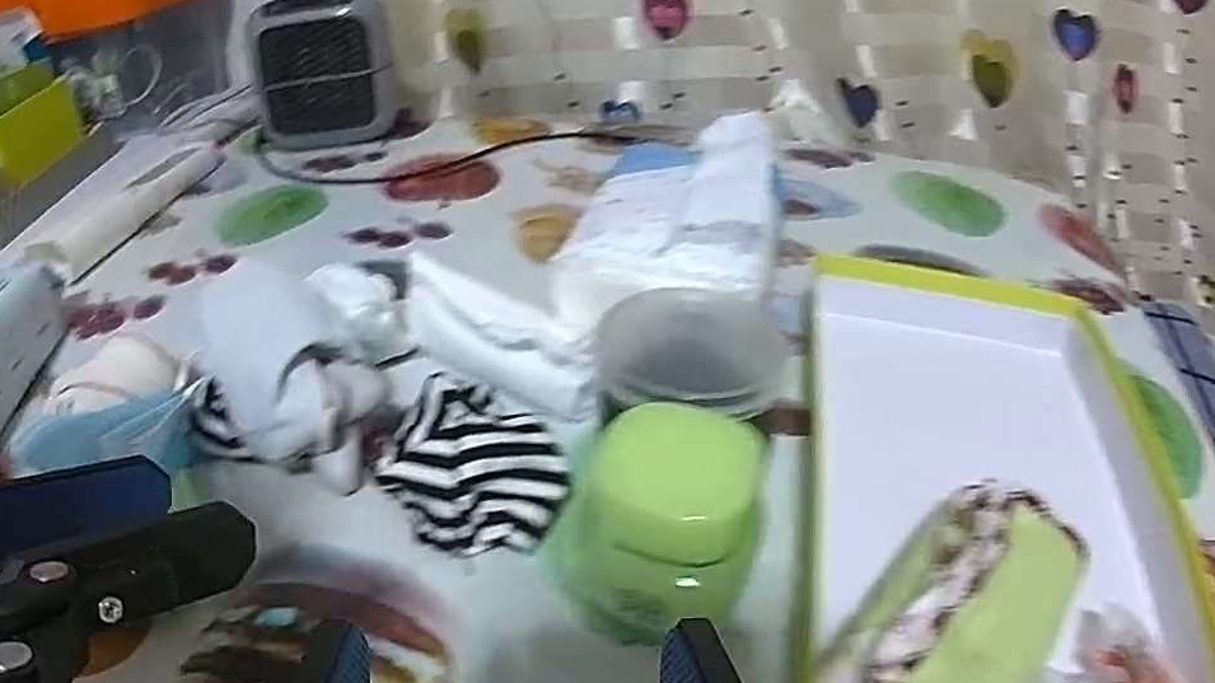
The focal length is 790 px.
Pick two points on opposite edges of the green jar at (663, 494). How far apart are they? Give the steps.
Actual span: about 7.7 cm
Endpoints: (626, 644), (686, 405)
Apparent span = sqrt((686 - 626)^2 + (644 - 405)^2) = 246 px
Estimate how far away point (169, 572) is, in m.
0.14
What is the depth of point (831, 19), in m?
0.59
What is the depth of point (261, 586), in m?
0.27
